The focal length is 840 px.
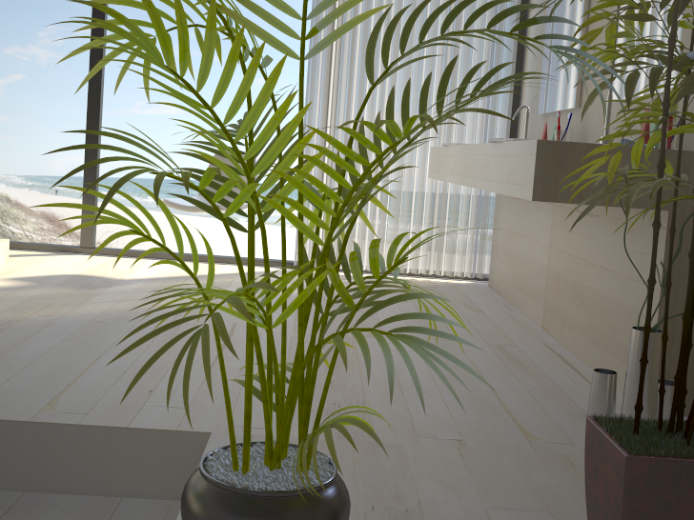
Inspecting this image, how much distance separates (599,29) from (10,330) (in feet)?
7.38

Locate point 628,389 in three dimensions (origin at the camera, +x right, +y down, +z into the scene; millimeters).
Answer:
(744, 340, 2245)

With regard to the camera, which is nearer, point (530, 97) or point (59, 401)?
point (59, 401)

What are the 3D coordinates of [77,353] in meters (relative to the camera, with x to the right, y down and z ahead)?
(-0.85, 0.30, 2.70)

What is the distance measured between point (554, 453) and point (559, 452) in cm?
2

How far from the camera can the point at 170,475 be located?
2062mm

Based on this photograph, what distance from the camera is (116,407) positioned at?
220cm

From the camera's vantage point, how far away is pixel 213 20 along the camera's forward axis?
3.37 feet

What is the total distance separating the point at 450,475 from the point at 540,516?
0.80ft

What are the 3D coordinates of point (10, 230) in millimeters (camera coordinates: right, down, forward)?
(-5657, -510, 14228)

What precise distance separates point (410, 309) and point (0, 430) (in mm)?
2223

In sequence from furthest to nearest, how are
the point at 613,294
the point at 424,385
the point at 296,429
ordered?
the point at 613,294 → the point at 424,385 → the point at 296,429

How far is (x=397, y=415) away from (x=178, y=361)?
1347 millimetres

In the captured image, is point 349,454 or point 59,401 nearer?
point 349,454

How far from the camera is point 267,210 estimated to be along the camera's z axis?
1.21 meters

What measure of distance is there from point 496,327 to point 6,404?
2126mm

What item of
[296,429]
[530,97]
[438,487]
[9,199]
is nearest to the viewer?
[438,487]

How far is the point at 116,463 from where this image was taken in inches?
80.9

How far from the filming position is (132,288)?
396cm

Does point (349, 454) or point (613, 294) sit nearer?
point (349, 454)

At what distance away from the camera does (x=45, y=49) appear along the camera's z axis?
14.0 metres

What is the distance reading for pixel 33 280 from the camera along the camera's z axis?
3.97 m

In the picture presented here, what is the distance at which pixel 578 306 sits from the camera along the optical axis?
10.5ft
